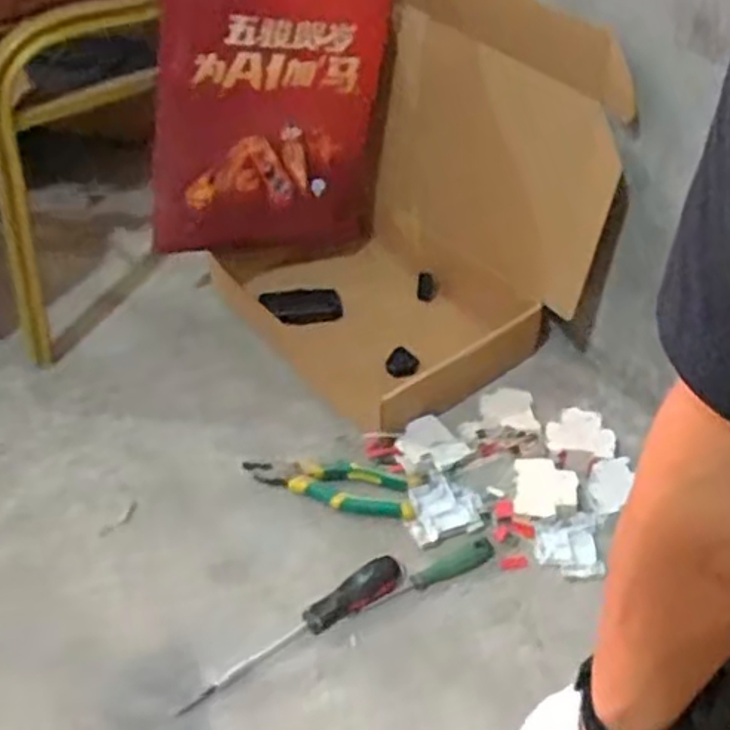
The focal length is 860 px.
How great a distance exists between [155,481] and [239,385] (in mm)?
170

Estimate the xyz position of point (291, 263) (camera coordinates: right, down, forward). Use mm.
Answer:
(-106, -148, 1261)

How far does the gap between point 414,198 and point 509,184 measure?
0.13 meters

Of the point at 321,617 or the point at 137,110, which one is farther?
the point at 137,110

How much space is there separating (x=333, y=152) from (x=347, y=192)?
70 millimetres

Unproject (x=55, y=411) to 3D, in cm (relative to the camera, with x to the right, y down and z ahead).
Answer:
(-36.2, 5.5, 102.9)

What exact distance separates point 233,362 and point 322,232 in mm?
263

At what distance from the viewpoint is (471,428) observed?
1.02 m

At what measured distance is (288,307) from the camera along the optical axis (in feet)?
3.88

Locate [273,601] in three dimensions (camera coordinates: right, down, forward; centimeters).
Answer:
(-9.0, 23.5, 85.8)

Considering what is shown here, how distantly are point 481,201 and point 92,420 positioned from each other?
0.57 meters

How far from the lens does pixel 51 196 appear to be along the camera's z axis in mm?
1339

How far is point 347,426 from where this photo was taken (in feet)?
3.46

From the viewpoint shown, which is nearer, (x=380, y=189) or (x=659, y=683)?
(x=659, y=683)

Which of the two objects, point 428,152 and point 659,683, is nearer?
point 659,683

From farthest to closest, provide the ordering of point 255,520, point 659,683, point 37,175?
1. point 37,175
2. point 255,520
3. point 659,683

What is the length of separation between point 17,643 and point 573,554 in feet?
1.81

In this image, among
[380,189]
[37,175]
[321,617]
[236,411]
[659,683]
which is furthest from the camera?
[37,175]

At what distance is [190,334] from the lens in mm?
1138

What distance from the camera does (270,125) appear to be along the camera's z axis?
1079mm

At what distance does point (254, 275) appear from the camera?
1.25m

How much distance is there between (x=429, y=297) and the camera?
1.20 meters

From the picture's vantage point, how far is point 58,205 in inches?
52.40
